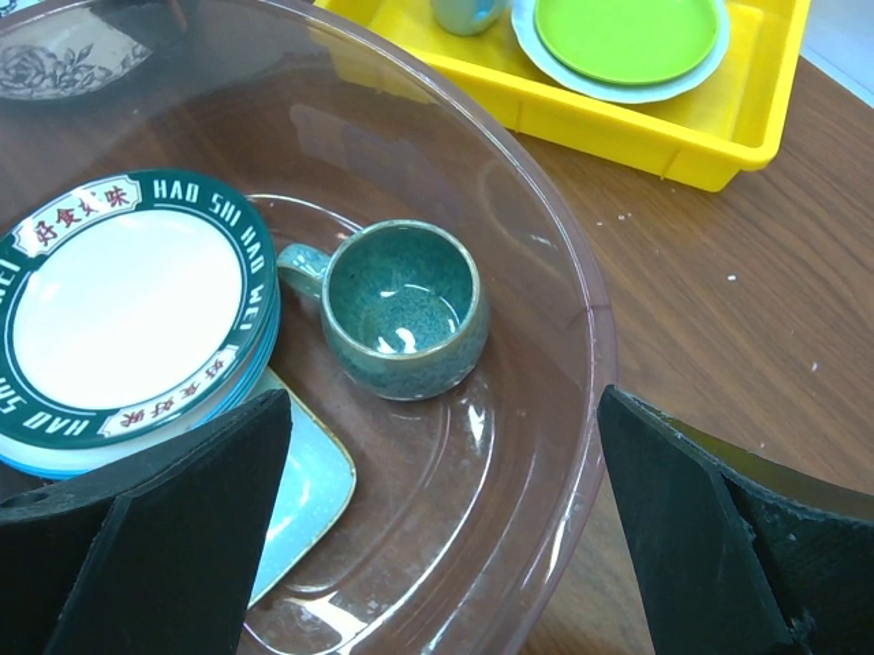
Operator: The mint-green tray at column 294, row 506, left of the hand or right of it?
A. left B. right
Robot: A
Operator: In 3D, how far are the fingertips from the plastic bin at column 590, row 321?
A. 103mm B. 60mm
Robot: A
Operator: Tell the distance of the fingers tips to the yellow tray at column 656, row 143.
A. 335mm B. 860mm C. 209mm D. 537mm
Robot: A
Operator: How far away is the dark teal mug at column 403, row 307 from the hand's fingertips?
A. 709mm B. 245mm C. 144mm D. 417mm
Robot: B
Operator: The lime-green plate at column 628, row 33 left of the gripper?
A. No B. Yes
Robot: A
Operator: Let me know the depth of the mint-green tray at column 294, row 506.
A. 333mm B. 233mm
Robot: A
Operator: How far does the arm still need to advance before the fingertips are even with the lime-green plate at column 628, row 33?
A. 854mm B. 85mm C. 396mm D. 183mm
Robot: C
